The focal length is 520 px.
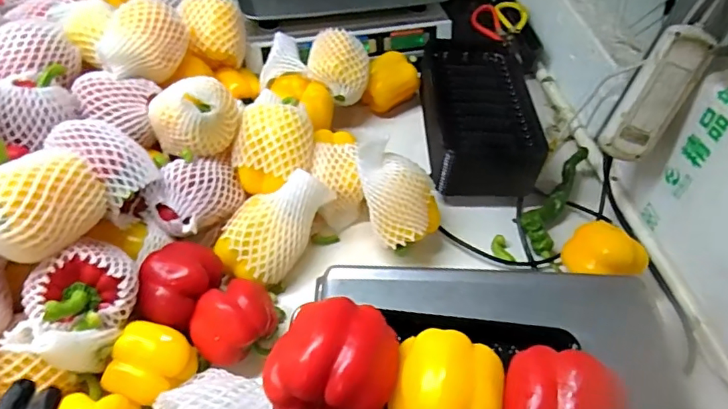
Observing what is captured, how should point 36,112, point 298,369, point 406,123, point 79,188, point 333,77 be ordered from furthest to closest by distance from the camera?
point 406,123, point 333,77, point 36,112, point 79,188, point 298,369

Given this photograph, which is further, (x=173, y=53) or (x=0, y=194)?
(x=173, y=53)

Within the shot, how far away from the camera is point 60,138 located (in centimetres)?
55.3

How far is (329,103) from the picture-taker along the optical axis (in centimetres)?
73.0

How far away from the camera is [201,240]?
62.4cm

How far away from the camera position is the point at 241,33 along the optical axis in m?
0.733

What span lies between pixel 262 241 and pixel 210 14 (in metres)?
0.329

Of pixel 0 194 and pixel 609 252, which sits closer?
pixel 0 194

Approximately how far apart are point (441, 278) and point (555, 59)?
1.782 ft

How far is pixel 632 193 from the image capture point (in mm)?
730

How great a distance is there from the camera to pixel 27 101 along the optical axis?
55.6cm

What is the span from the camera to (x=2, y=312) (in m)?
0.480

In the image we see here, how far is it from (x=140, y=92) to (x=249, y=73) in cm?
18.5

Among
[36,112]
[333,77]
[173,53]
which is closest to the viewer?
[36,112]

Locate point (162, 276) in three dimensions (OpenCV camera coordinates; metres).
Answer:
(-0.202, 0.072, 0.523)

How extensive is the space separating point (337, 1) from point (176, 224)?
1.503 feet

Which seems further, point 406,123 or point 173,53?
point 406,123

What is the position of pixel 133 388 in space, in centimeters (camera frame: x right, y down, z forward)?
(-21.3, 17.0, 48.2)

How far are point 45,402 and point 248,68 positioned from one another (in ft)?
1.826

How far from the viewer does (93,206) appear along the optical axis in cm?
49.3

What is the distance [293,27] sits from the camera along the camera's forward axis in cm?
78.8

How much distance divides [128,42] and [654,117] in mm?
622

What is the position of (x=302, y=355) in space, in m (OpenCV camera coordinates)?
(-0.042, 0.104, 0.359)
